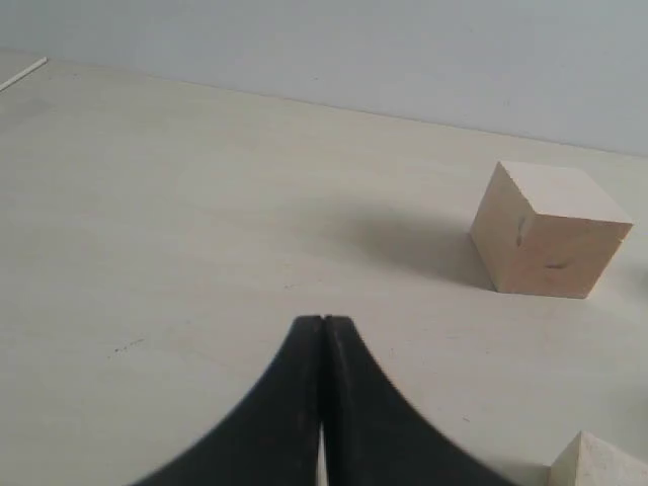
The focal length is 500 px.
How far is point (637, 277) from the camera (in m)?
0.45
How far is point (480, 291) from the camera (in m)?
0.40
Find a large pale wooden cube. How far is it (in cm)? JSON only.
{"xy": [547, 231], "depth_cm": 37.2}
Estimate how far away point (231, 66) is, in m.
0.64
